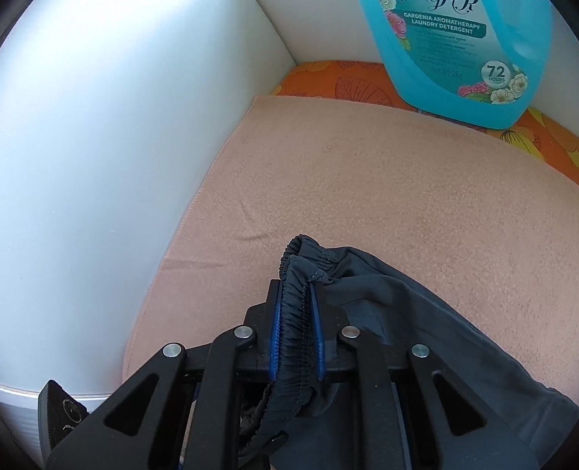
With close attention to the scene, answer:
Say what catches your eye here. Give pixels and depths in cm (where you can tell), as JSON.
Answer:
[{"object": "waistband", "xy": [295, 329]}, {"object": "pants", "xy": [444, 330], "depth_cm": 10.5}, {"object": "orange patterned cloth", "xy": [347, 83], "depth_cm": 22.3}, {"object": "blue laundry detergent bottle", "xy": [452, 57]}]

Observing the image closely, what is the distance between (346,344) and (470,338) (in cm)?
9.5

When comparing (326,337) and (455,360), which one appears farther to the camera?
(455,360)

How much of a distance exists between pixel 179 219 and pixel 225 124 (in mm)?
121

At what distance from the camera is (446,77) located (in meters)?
0.12

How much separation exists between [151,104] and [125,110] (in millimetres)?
27

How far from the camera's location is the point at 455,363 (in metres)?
0.09

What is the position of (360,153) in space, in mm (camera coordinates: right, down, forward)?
(62, -71, 187)

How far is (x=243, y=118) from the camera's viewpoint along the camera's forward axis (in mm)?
249

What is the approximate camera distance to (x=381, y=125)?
18.5 centimetres

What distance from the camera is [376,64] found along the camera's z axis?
0.21m

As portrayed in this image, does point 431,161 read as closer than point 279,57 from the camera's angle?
Yes

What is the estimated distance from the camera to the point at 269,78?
9.71 inches

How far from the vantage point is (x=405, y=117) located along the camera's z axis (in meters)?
0.18

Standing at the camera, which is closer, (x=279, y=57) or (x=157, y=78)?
(x=157, y=78)

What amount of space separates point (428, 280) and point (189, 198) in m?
0.24

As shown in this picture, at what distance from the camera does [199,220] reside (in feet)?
0.77

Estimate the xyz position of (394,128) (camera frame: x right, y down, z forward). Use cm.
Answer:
(9.6, -9.7, 17.9)
